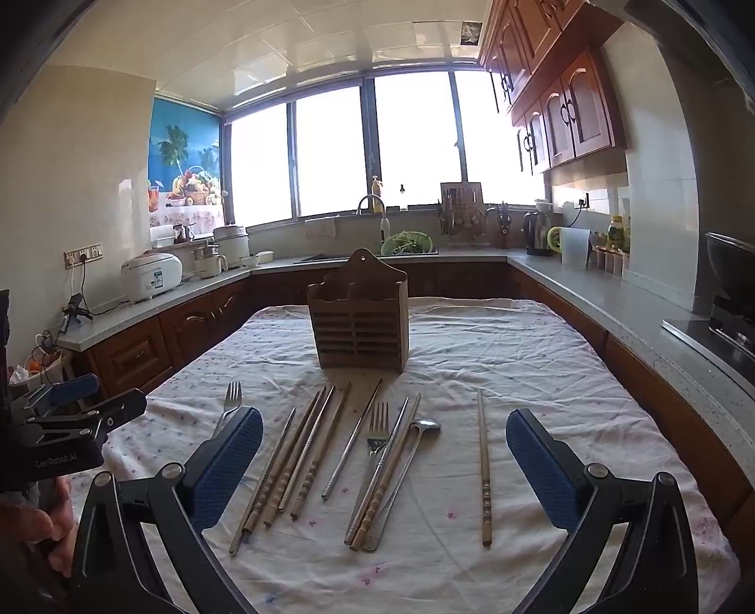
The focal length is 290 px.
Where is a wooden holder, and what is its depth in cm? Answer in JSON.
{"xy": [360, 325], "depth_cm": 43.6}
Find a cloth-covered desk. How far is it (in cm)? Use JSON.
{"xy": [519, 358], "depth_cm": 44.1}
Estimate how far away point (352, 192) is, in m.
2.04
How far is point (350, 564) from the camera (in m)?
0.16
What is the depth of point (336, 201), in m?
2.09
